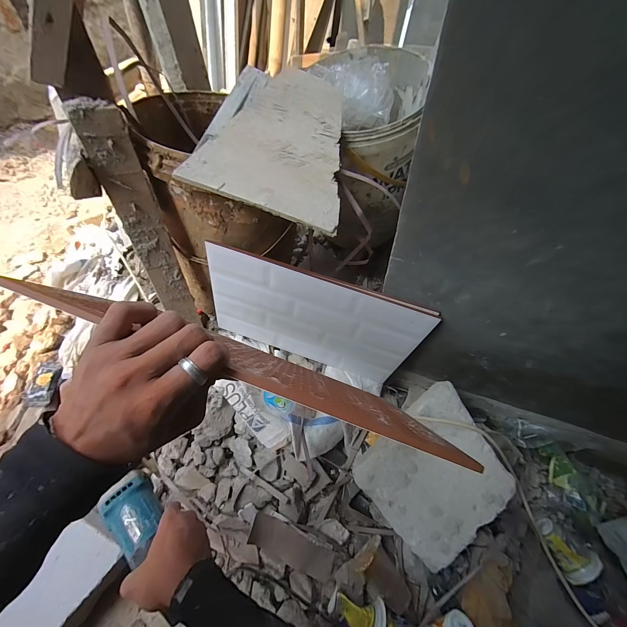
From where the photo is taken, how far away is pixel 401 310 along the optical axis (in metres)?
0.454

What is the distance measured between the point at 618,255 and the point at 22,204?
232.1 centimetres

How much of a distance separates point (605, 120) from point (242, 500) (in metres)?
0.734

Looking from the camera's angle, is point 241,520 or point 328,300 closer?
point 328,300

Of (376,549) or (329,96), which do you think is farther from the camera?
(329,96)

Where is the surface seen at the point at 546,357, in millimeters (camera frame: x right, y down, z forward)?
(361, 68, 430)

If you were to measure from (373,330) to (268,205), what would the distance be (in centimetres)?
29.8

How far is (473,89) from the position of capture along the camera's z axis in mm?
235

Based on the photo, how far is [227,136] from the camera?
393 millimetres

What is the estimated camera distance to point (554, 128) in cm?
23.1

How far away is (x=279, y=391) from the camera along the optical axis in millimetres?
211

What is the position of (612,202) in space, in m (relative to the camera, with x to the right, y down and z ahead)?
(0.271, -0.101, 0.253)

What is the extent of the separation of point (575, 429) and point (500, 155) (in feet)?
1.858

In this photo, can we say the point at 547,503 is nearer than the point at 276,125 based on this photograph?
No

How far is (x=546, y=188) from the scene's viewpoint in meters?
0.261

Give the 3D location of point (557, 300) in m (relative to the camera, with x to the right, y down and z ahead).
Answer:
(0.305, -0.016, 0.348)

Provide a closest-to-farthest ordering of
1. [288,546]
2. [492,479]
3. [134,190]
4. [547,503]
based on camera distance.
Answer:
1. [134,190]
2. [492,479]
3. [288,546]
4. [547,503]

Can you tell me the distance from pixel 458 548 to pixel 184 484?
20.98 inches

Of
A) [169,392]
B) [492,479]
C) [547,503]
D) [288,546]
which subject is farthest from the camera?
[547,503]

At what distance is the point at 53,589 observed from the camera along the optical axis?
1.432ft

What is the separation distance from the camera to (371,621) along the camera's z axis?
454 millimetres

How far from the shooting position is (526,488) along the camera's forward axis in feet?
1.964

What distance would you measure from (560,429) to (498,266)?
0.432 m
